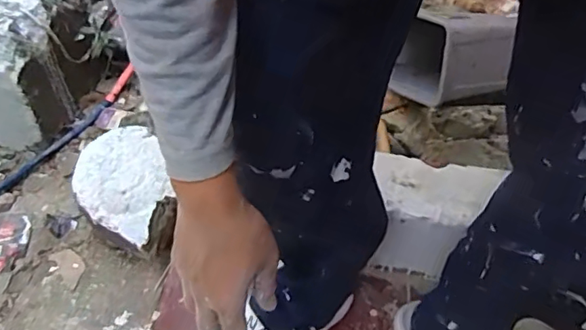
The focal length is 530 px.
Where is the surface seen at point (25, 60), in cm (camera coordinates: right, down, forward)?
(-50.8, -19.9, 98.8)

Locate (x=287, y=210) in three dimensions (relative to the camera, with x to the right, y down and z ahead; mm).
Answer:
(-6, 46, 547)

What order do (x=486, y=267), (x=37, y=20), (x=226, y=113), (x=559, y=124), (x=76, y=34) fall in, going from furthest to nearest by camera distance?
(x=76, y=34) > (x=37, y=20) > (x=486, y=267) > (x=559, y=124) > (x=226, y=113)

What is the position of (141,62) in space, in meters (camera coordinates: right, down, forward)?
(-0.102, -0.069, 0.352)

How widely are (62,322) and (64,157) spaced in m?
0.37

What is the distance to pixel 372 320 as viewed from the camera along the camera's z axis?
0.87 m

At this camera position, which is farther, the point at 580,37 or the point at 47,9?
the point at 47,9

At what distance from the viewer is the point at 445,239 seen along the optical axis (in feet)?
2.78

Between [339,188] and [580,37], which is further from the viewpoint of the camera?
[339,188]

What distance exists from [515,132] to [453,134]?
1.943 feet

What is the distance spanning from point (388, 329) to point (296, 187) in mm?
433

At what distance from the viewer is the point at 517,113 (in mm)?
529

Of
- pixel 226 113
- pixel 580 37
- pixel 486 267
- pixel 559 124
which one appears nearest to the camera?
pixel 226 113

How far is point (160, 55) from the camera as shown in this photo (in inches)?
13.33

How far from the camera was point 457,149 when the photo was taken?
1115mm

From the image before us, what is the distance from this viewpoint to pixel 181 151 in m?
0.36

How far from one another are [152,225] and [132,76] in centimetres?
55.8

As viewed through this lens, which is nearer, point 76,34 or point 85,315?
point 85,315

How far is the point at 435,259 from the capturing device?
0.90 meters

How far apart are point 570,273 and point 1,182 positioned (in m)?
1.01

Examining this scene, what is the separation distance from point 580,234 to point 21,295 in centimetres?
85.7

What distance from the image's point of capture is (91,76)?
4.084 ft

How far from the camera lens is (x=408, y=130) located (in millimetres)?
1228
